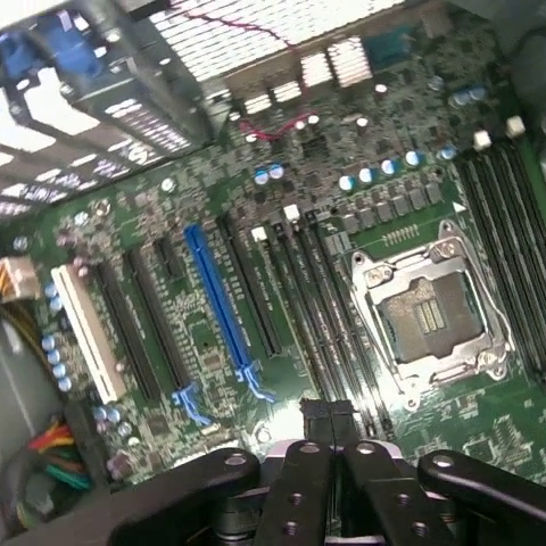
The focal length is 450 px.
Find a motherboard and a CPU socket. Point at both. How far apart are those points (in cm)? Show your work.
Motherboard: pixel (370, 256), depth ≈ 27.2 cm
CPU socket: pixel (438, 329), depth ≈ 27.1 cm
Gap across the image ≈ 6.1 cm
Depth gap = 27.2 − 27.1 = 0.1 cm
Distance = √(gap across the image² + depth gap²) = √(6.1² + 0.1²) = 6.1 cm
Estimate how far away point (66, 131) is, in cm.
18.6
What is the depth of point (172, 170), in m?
0.27
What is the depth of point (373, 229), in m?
0.27
